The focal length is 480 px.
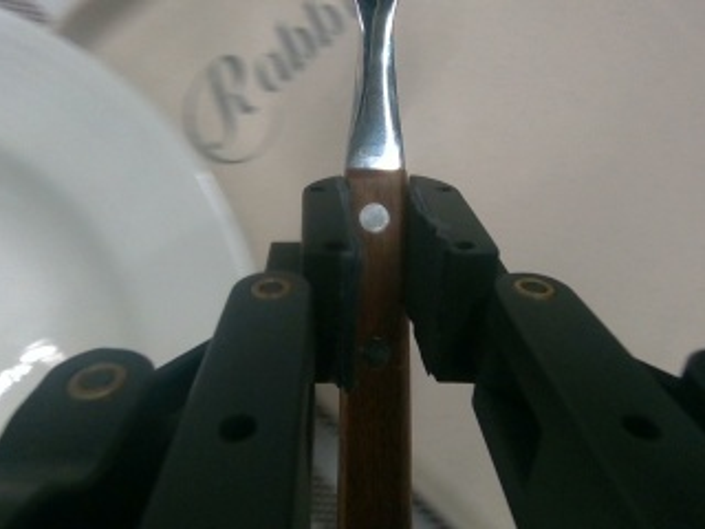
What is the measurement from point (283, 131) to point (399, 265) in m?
0.077

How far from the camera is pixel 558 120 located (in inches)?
6.73

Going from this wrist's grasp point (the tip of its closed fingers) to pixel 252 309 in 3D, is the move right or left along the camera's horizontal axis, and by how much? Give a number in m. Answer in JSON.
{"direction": "left", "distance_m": 0.018}

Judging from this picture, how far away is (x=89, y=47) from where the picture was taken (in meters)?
0.150

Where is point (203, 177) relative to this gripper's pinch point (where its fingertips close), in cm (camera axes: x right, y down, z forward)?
(-3.9, -1.7, 0.9)

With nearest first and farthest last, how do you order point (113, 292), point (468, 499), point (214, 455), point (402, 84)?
point (214, 455)
point (113, 292)
point (468, 499)
point (402, 84)

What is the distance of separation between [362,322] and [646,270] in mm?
121

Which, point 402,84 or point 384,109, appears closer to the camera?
point 384,109

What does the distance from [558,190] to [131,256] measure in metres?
0.138

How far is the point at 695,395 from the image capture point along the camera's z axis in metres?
0.063

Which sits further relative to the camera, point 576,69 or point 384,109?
point 576,69

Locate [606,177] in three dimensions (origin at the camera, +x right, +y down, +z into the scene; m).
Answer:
(0.090, -0.031, 0.171)

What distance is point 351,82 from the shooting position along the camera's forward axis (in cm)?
16.2

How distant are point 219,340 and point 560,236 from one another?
0.134 metres

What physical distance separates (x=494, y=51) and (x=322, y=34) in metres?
0.062

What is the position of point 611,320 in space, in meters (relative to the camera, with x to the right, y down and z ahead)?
(0.087, 0.019, 0.163)

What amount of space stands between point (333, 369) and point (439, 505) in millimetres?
81

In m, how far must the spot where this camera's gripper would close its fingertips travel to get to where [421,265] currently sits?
0.019

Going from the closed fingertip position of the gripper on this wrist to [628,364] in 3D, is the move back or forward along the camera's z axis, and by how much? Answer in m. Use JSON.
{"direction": "back", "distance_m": 0.044}

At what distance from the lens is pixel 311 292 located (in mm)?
80

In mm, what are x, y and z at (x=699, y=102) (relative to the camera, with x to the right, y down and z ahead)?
(131, -61, 182)

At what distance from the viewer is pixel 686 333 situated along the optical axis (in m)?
0.166

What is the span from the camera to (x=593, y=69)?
6.95 inches

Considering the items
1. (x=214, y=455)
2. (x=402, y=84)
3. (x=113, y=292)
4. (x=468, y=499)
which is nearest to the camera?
(x=214, y=455)

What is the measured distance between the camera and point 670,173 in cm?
17.5

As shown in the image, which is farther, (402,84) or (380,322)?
(402,84)

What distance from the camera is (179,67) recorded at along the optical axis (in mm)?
154
